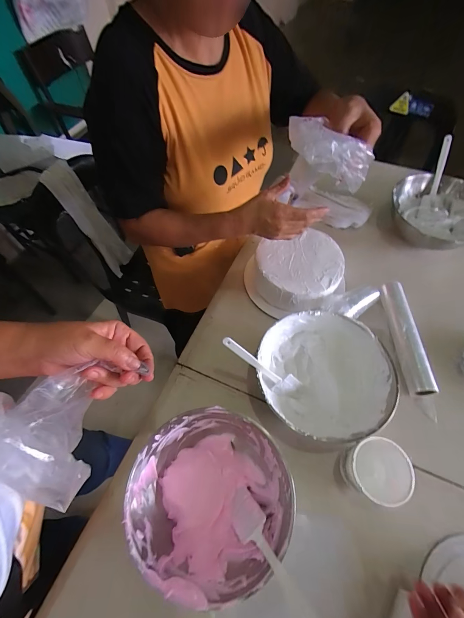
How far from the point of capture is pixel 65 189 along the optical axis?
0.972 metres

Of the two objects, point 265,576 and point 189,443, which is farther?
point 189,443

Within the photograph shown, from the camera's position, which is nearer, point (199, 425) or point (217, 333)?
point (199, 425)

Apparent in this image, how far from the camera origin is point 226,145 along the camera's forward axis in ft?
1.765

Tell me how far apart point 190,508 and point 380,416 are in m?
0.347

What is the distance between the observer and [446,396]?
577mm

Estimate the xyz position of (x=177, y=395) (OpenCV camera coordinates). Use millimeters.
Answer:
(-113, 179, 582)

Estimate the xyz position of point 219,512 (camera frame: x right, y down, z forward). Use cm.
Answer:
(-2.1, 32.7, 45.2)

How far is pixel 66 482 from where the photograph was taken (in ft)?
0.792

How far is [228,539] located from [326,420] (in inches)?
9.82

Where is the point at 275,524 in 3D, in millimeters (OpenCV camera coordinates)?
(65, 329, 431)

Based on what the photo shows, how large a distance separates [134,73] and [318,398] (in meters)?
0.652

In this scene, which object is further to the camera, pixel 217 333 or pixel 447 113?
pixel 447 113

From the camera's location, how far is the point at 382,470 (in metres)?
0.493

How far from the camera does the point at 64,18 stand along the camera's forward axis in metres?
1.858

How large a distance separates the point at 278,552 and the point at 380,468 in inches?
8.97

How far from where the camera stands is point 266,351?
550mm

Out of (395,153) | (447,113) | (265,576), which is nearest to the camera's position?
(265,576)

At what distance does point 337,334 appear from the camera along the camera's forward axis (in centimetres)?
57.8

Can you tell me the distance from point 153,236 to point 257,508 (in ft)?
1.659

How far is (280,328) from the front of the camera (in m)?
0.573

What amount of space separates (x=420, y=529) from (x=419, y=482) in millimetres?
69

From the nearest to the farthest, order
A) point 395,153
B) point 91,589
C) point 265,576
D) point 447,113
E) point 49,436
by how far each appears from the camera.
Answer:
point 49,436
point 265,576
point 91,589
point 447,113
point 395,153
